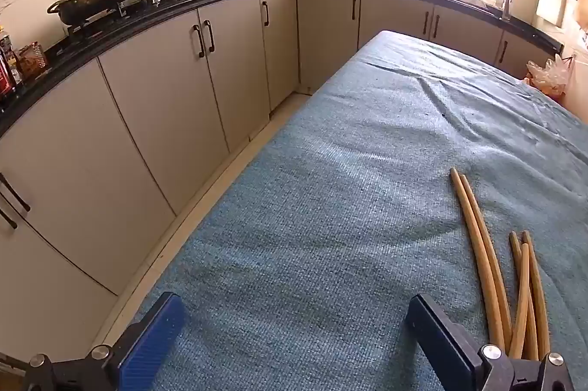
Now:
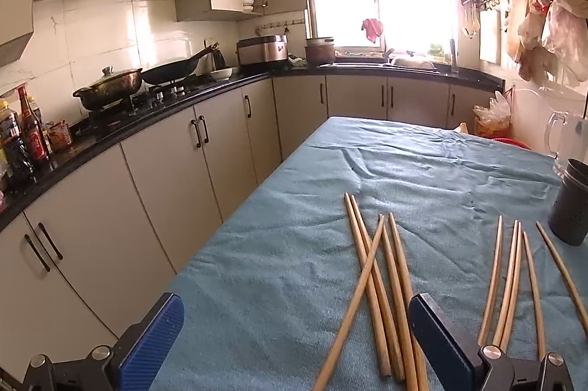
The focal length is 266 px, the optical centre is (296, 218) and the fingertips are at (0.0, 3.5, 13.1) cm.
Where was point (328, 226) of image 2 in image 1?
[433, 248]
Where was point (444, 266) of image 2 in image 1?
[577, 347]
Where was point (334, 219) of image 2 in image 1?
[441, 230]
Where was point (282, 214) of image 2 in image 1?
[342, 206]
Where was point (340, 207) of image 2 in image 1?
[447, 200]
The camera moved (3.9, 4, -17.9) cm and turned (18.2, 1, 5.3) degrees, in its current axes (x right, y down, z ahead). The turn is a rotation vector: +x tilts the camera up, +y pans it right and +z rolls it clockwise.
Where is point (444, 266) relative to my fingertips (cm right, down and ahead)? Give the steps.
Match in image 1: (577, 347)
Lens distortion: too large to triangulate
Depth ~ 23.2 cm
Right of the camera ~ 14.7 cm
Down from the camera ~ 4.8 cm
Offset = (right, down, depth) - fingertips = (14.7, 4.8, 23.2) - (0.0, 3.5, 13.1) = (14.7, 1.3, 10.1) cm
Is that point where the fingertips would close? no
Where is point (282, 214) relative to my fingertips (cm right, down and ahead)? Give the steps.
Match in image 1: (342, 206)
Lens distortion: small
Without the rotation = (342, 206) rotated by (-18.2, -1, -5.3) degrees = (341, 288)
Parallax in y = 288 - 214 = 74 px
Pixels from centre = 288 - 218 = 70 px
Depth = (focal length * move down - pixels from centre * move ahead) / parallax = (266 * 4 - 70 * (-17.9)) / 74 = (1064 - (-1253)) / 74 = 2317 / 74 = 31.3 cm
Right of the camera = (x - centre x) * depth / focal length = (282 - 296) * 31.3 / 266 = -1.6 cm
Down from the camera = (y - centre y) * depth / focal length = (214 - 218) * 31.3 / 266 = -0.5 cm
Offset = (right, down, depth) - fingertips = (-1.6, -0.5, 31.3) - (0.0, 3.5, 13.1) = (-1.6, -4.0, 18.2) cm
Is that point where the fingertips would close? no
